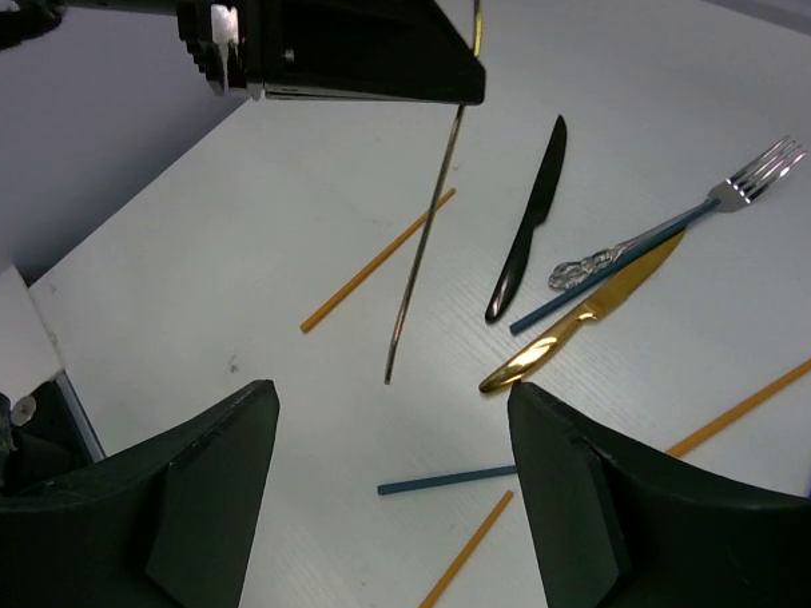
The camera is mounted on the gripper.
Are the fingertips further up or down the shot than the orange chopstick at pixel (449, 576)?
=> In the shot, the fingertips appear further up.
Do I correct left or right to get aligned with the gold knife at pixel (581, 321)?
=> Confirmed: right.
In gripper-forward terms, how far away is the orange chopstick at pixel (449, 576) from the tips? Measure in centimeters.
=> I'd say 1.7 cm.
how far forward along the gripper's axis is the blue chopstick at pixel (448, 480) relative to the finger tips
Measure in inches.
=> About 3.0 in, forward only.
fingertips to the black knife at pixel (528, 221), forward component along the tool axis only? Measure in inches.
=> Estimated 10.7 in.
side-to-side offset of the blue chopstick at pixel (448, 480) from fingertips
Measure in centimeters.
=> 4.1 cm to the right or so.
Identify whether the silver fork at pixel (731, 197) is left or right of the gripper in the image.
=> Should be right.
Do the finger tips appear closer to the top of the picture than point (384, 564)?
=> Yes.
